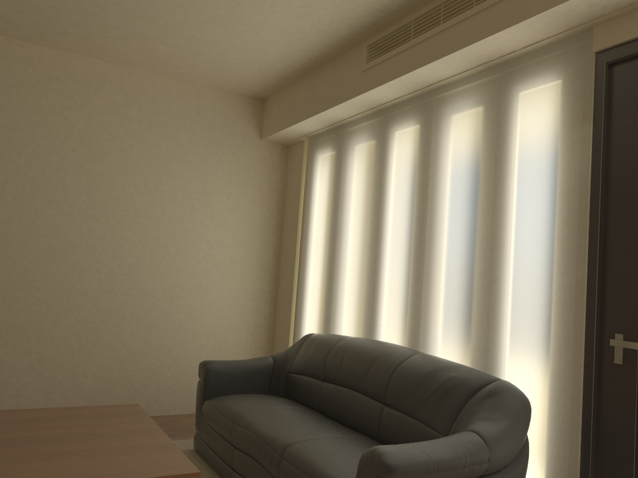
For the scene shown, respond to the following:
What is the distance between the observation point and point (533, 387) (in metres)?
2.74

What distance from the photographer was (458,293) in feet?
10.7

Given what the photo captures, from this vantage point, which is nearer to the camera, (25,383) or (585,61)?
(585,61)

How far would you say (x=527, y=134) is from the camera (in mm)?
2929

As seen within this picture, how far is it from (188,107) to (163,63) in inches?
19.3

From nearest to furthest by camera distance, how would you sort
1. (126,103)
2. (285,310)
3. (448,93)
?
(448,93) < (126,103) < (285,310)

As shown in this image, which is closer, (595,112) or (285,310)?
(595,112)

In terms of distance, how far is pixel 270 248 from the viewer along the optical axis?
5.41m

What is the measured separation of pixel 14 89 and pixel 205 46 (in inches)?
61.7

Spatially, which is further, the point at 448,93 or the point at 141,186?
the point at 141,186

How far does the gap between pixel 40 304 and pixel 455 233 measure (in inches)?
129

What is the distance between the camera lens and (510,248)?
295 centimetres

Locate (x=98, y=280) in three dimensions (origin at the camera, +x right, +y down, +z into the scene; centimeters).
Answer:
(-184, 35, 462)

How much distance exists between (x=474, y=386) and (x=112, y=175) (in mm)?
3455

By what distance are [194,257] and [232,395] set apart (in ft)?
5.29

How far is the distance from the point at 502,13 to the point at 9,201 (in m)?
3.77

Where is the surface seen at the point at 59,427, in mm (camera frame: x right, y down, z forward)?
(-1258, 913, 2678)

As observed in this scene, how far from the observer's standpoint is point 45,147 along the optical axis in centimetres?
445

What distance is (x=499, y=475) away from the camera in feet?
7.85

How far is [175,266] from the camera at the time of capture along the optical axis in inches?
194

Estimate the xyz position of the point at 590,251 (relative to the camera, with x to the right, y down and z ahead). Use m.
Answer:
(1.26, 0.06, 2.56)

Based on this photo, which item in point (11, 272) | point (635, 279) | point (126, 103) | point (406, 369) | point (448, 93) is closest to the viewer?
point (635, 279)

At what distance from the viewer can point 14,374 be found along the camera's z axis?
429cm
